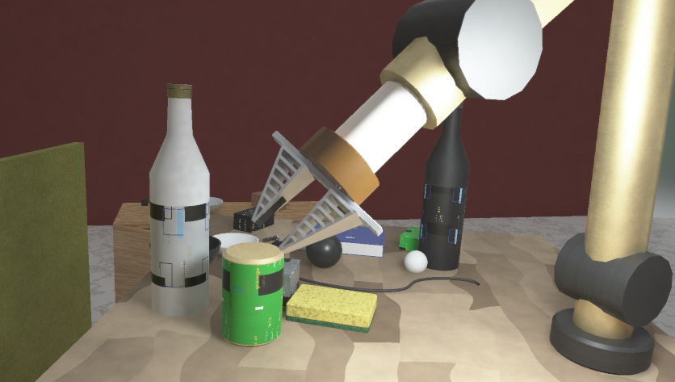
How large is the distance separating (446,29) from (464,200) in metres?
0.537

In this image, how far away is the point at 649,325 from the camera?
743 millimetres

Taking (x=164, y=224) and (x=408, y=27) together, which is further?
(x=164, y=224)

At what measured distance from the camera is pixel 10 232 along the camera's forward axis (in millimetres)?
927

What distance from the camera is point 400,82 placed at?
0.426 m

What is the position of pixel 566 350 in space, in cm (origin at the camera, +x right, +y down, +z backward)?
(27.9, 19.5, -62.9)

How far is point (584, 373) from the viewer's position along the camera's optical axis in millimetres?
603

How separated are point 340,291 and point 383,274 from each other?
6.58 inches

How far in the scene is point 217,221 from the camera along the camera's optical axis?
1.137m

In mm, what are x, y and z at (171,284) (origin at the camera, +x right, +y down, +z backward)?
(-217, 122, -673)

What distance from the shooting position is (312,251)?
0.863 metres

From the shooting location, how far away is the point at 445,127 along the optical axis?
0.891 m

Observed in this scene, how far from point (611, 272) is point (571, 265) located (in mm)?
53

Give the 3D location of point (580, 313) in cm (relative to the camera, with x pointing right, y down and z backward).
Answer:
(30.1, 15.2, -64.0)

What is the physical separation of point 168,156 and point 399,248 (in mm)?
519

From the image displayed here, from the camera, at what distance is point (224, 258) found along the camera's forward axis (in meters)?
0.608

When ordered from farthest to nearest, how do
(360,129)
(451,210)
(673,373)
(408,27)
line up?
(451,210) → (673,373) → (408,27) → (360,129)

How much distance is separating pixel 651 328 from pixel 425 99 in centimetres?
56.2

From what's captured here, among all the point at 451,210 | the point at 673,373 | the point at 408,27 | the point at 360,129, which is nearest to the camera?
the point at 360,129

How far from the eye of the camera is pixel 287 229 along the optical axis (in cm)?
110.8

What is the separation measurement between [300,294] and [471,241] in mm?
516

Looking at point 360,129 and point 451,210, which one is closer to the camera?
point 360,129
